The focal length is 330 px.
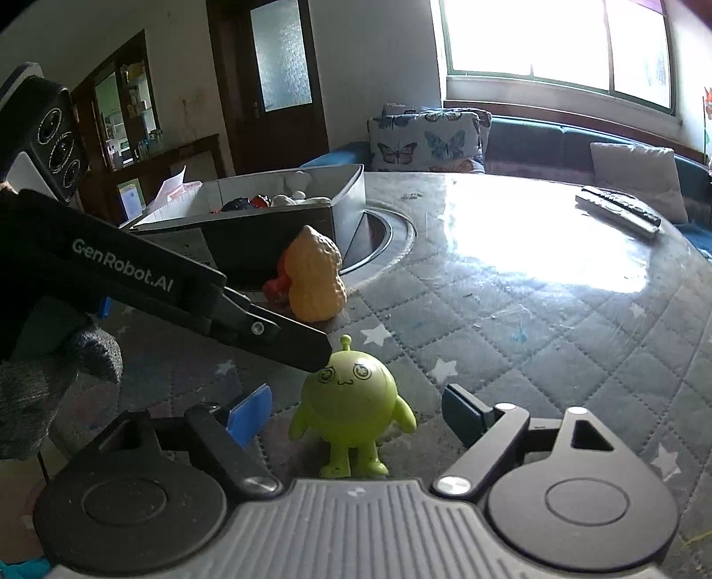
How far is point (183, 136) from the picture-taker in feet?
7.605

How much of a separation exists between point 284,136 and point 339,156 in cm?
111.1

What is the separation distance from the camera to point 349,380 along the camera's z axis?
0.130m

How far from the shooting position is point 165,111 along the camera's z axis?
7.302 feet

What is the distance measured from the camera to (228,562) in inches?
1.38

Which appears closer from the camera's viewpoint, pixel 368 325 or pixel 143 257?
pixel 143 257

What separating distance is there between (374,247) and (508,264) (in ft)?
0.488

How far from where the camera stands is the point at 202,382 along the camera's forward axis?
0.735 ft

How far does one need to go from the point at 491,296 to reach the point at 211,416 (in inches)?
9.71

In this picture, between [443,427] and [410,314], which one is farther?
[410,314]

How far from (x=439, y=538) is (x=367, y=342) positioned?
20.1 cm

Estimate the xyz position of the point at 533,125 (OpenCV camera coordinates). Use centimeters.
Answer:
(98.8, -101.2, 144.7)

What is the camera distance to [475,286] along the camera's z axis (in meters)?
0.282

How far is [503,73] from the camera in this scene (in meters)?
1.877

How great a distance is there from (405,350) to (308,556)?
0.197 metres

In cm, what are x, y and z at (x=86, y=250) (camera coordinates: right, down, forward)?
(-7.6, -1.6, 7.0)

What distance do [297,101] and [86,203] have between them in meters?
3.478

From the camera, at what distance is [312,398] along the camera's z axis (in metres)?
0.132

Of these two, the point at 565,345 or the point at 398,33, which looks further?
the point at 398,33

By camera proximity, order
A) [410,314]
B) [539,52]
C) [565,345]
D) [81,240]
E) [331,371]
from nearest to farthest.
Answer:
[81,240]
[331,371]
[565,345]
[410,314]
[539,52]

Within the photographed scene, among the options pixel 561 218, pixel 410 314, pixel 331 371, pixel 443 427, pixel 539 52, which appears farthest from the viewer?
pixel 539 52

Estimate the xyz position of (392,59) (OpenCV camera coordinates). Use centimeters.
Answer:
(22.6, -151.2, 159.6)

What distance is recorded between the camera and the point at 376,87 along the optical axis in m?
1.733
